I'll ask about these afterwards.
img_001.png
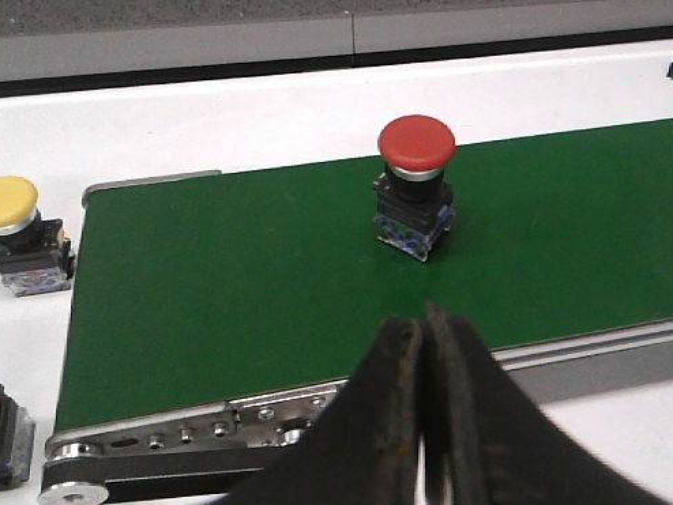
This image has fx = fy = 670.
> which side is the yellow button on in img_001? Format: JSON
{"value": "left"}
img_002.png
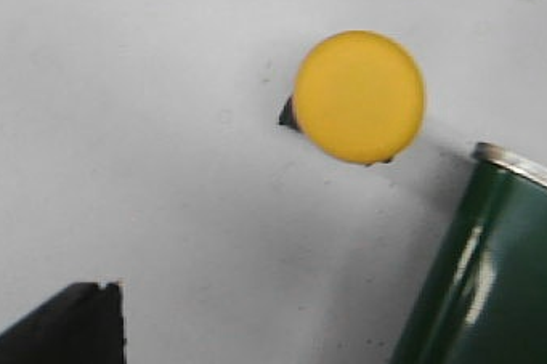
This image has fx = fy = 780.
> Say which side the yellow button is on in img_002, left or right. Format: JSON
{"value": "right"}
